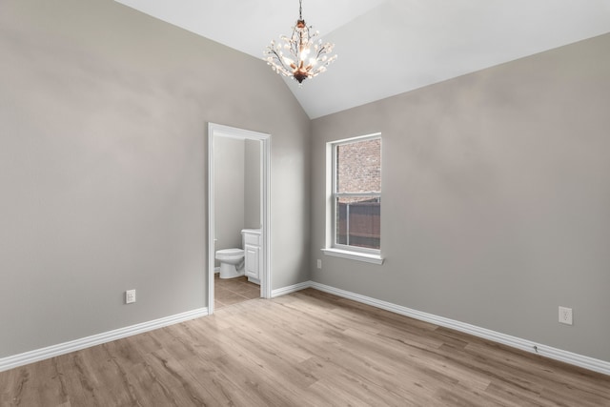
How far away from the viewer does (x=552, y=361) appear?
2518mm

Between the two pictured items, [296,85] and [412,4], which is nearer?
[412,4]

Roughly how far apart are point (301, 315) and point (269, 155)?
6.65 feet

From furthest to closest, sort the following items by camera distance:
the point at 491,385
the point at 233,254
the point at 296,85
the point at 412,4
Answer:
the point at 233,254 → the point at 296,85 → the point at 412,4 → the point at 491,385

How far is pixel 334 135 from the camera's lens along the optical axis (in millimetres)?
4262

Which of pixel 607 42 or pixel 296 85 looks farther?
pixel 296 85

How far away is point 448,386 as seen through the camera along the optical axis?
7.14ft

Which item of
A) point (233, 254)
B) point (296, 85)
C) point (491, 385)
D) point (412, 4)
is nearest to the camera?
point (491, 385)

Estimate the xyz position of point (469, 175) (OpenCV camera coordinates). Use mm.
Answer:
(1591, -267, 3004)

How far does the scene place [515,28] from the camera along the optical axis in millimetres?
2490

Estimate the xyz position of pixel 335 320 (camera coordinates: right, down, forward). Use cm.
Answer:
(33, 127, 336)

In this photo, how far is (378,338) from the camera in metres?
2.92

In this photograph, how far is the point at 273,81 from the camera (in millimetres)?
4078

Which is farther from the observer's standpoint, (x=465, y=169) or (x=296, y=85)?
(x=296, y=85)

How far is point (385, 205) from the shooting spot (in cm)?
371

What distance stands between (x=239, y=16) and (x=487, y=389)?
12.4 ft

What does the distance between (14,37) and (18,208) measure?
4.34 ft

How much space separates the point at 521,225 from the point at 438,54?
1738 mm

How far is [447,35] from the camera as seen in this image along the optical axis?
2.78m

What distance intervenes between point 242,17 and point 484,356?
3812 millimetres

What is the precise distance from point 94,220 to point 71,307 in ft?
2.48

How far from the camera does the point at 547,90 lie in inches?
101

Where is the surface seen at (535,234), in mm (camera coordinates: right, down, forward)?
(1962, 260, 2646)
